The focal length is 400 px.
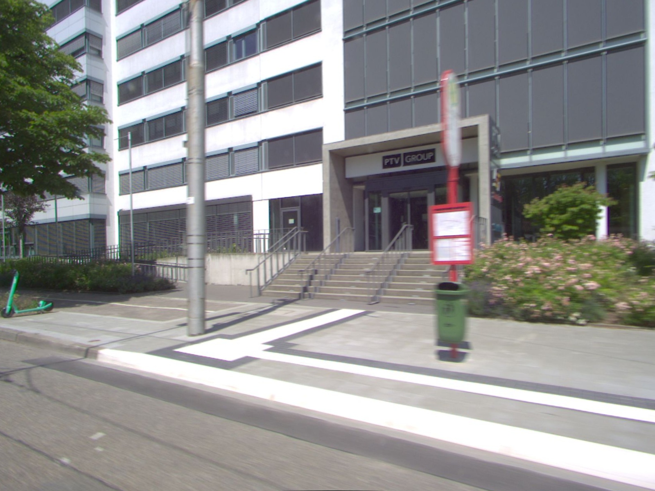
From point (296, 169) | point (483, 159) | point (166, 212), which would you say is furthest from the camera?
point (166, 212)

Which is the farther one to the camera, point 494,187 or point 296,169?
point 296,169

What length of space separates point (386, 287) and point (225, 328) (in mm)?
4969

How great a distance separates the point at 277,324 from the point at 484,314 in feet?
13.5

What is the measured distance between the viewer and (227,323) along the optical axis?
837 cm

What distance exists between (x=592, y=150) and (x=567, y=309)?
8.68 m

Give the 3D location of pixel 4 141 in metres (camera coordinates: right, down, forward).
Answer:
(-8.74, -2.70, 11.02)

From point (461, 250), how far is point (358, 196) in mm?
14207

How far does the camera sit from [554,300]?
726 cm

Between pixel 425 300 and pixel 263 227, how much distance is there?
43.6 feet

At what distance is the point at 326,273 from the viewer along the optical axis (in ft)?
42.7

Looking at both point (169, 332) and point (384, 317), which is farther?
point (384, 317)

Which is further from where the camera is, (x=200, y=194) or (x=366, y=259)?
(x=366, y=259)

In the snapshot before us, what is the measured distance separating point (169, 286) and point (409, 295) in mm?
10136

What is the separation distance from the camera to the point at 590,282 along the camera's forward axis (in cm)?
726

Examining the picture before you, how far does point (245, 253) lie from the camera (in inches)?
797

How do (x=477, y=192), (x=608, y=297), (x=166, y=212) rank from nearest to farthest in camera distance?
(x=608, y=297), (x=477, y=192), (x=166, y=212)

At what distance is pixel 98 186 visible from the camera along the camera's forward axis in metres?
28.5

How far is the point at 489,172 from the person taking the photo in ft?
42.8

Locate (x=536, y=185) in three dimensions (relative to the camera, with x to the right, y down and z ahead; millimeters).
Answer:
(8078, -2209, 15484)

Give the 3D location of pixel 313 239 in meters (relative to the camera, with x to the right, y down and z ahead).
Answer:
(-0.85, -0.38, 25.15)

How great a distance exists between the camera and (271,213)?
21679mm

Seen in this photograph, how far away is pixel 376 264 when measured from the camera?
10711mm
